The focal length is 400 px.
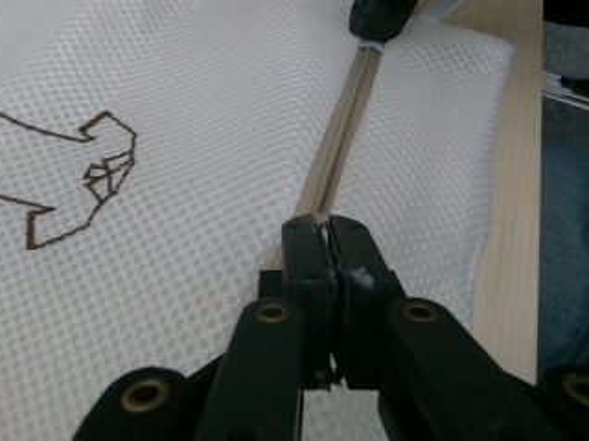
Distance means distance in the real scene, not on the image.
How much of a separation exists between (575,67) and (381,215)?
4.472 ft

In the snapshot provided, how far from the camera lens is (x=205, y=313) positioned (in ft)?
0.445

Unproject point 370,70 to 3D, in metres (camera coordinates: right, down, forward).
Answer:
(0.038, -0.075, 0.201)

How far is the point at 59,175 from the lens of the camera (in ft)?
0.518

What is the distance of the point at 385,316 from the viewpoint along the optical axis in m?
0.073

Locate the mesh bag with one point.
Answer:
[127,276]

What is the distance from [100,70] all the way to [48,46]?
0.025 m

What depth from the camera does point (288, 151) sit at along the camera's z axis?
0.176 meters

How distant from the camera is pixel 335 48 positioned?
204mm

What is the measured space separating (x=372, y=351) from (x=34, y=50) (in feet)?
0.640

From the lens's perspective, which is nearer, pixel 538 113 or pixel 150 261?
pixel 150 261

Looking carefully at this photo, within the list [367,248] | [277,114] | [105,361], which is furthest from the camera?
[277,114]

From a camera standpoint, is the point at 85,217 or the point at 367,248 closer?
the point at 367,248

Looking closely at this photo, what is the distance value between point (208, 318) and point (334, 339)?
0.062m

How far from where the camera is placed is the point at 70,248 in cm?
14.7

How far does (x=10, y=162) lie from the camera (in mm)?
157

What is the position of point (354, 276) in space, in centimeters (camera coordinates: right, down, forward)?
(1.2, 1.1, 8.1)

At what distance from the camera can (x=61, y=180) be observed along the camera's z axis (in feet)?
0.515
